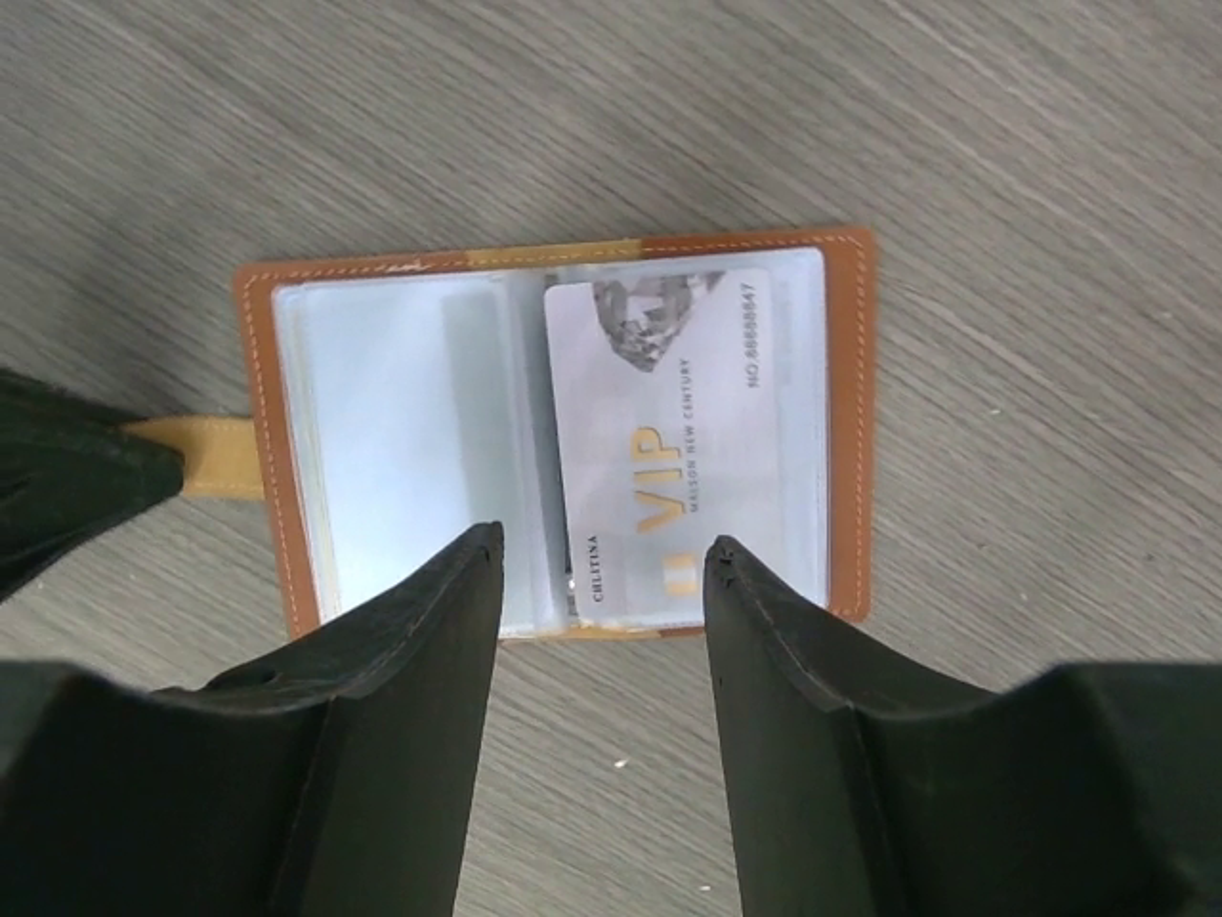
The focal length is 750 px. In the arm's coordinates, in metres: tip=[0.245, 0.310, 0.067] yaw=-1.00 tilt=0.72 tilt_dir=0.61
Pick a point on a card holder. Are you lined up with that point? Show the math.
Card holder: pixel (401, 381)
Going straight down, the gripper lands at: (607, 504)
Gap right in the picture ≈ -0.052 m
Gap up in the picture ≈ 0.031 m
Picture right, in the arm's axes = (cos(yaw), sin(yaw)) = (cos(-1.00), sin(-1.00)) = (0.540, -0.841)
Picture up, in the arm's axes = (-sin(yaw), cos(yaw)) = (0.841, 0.540)
Move = gap right * picture right + gap up * picture up = -0.052 * (0.540, -0.841) + 0.031 * (0.841, 0.540) = (-0.002, 0.060) m
Goal = tip + move = (0.245, 0.310) + (-0.002, 0.060) = (0.243, 0.370) m
Distance to move = sqrt((-0.002)^2 + 0.060^2) = 0.060 m
Lined up (within 0.02 m)? 0.060 >= 0.02, so no
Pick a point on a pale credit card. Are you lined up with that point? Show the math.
Pale credit card: pixel (663, 367)
Going straight down, the gripper lands at: (607, 504)
Gap right in the picture ≈ 0.014 m
Gap up in the picture ≈ 0.034 m
Picture right, in the arm's axes = (cos(yaw), sin(yaw)) = (cos(-1.00), sin(-1.00)) = (0.540, -0.841)
Picture up, in the arm's axes = (-sin(yaw), cos(yaw)) = (0.841, 0.540)
Move = gap right * picture right + gap up * picture up = 0.014 * (0.540, -0.841) + 0.034 * (0.841, 0.540) = (0.036, 0.007) m
Goal = tip + move = (0.245, 0.310) + (0.036, 0.007) = (0.281, 0.317) m
Distance to move = sqrt(0.036^2 + 0.007^2) = 0.037 m
Lined up (within 0.02 m)? 0.037 >= 0.02, so no
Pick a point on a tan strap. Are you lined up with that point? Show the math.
Tan strap: pixel (218, 449)
Going straight down, the gripper lands at: (607, 504)
Gap right in the picture ≈ -0.103 m
Gap up in the picture ≈ 0.012 m
Picture right, in the arm's axes = (cos(yaw), sin(yaw)) = (cos(-1.00), sin(-1.00)) = (0.540, -0.841)
Picture up, in the arm's axes = (-sin(yaw), cos(yaw)) = (0.841, 0.540)
Move = gap right * picture right + gap up * picture up = -0.103 * (0.540, -0.841) + 0.012 * (0.841, 0.540) = (-0.046, 0.093) m
Goal = tip + move = (0.245, 0.310) + (-0.046, 0.093) = (0.199, 0.403) m
Distance to move = sqrt((-0.046)^2 + 0.093^2) = 0.104 m
Lined up (within 0.02 m)? 0.104 >= 0.02, so no
